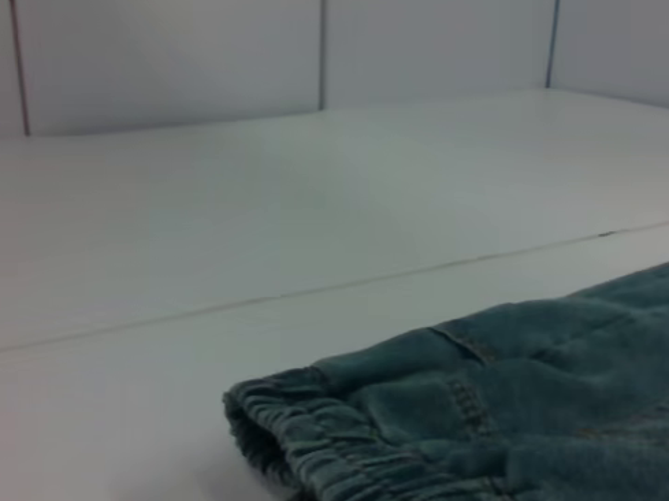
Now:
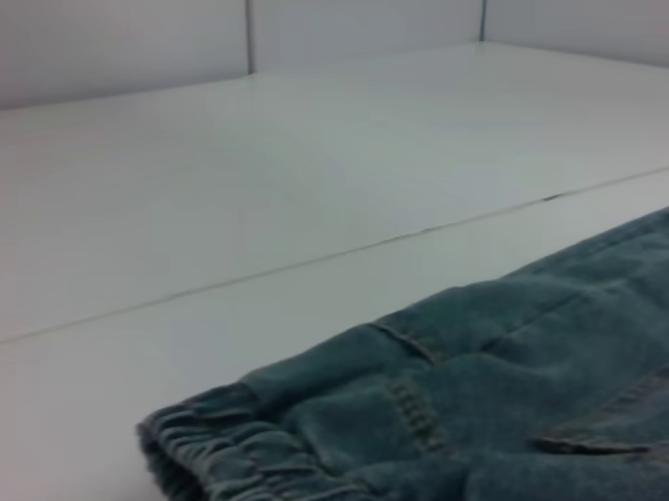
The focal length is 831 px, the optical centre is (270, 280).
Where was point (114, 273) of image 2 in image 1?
[194, 279]
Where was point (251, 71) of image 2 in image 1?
[321, 107]
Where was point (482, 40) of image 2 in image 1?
[548, 86]
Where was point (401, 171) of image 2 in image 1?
[463, 204]
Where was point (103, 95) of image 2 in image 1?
[182, 124]
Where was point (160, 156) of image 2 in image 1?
[236, 181]
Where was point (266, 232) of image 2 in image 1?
[333, 251]
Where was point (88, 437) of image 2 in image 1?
[174, 412]
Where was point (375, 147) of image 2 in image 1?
[439, 180]
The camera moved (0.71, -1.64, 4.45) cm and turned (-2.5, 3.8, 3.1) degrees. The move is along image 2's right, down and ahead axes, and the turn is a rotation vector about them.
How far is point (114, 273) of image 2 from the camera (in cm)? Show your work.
Same point in image 1: (194, 279)
Lens distortion: small
With the camera's turn undone = (194, 279) rotated by (2.5, -3.8, -3.1) degrees = (137, 248)
Parallax in y = 248 - 273 = -25 px
Pixels from centre = 248 - 280 = -32 px
Depth = (focal length * move down - pixels from centre * move ahead) / parallax = (831 * (-1.64) - (-32) * 4.45) / (-25) = (-1362.84 - (-142.4)) / (-25) = -1220.44 / (-25) = 48.8 cm
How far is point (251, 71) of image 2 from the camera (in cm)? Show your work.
Same point in image 1: (321, 107)
Lens distortion: small
With the camera's turn undone = (321, 107) rotated by (2.5, -3.8, -3.1) degrees = (256, 68)
Parallax in x = 256 - 251 = 5 px, too small to triangulate
Depth by eye: about 109.1 cm
